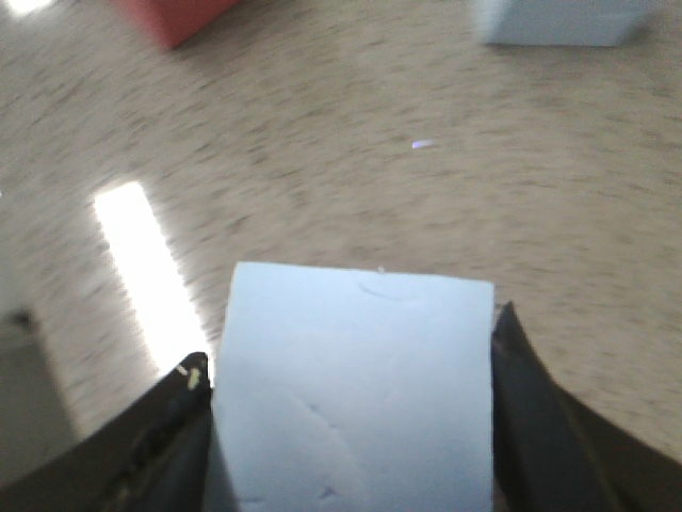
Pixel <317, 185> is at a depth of 197 mm.
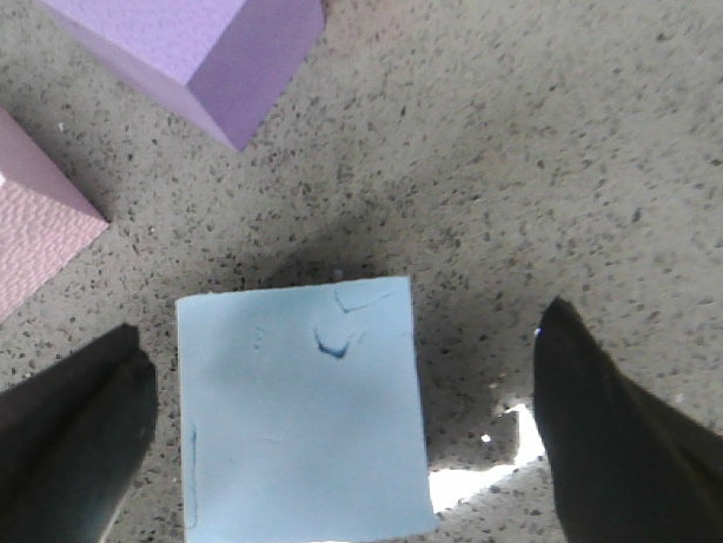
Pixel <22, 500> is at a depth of 67 mm.
